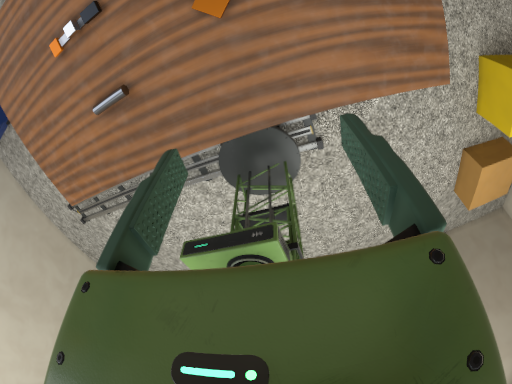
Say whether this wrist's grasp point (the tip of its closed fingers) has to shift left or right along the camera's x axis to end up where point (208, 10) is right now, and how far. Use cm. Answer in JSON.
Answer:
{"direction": "left", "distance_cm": 11.0}

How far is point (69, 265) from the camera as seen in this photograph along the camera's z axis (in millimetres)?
2357

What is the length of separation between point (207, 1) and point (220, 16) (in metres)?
0.050

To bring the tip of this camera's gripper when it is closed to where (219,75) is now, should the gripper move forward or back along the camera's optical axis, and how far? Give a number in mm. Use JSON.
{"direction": "forward", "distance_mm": 385}

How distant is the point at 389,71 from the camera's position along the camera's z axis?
49.1 centimetres

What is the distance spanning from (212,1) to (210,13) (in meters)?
0.031

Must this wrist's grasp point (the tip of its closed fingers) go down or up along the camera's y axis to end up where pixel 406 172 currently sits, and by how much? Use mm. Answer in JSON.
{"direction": "down", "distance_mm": 22}

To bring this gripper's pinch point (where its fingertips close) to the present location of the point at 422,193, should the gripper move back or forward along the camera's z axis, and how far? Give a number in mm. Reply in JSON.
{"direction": "back", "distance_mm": 76}

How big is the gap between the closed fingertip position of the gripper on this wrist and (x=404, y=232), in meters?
0.102

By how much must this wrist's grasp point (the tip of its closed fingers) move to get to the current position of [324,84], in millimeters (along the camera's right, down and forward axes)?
(174, -247, 392)

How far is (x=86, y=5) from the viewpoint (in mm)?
360

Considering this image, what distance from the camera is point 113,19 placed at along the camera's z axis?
0.404 m

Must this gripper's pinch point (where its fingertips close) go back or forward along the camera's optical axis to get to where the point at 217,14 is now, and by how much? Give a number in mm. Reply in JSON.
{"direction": "forward", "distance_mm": 273}

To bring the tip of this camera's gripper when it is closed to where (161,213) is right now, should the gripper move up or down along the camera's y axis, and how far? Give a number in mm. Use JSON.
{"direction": "down", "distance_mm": 41}

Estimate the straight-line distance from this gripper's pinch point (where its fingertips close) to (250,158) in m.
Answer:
1.211

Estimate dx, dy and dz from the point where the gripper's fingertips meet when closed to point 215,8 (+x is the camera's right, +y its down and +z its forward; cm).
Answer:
(-9.3, -38.6, 26.3)

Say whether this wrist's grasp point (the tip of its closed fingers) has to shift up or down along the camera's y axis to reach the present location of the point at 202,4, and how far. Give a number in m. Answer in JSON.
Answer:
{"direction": "up", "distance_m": 0.397}

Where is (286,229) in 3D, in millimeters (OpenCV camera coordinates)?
(284, 350, 2135)

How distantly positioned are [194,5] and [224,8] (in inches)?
2.80

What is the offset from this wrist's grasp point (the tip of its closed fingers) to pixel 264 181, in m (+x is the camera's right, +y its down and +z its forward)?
(0.052, -0.036, 1.307)
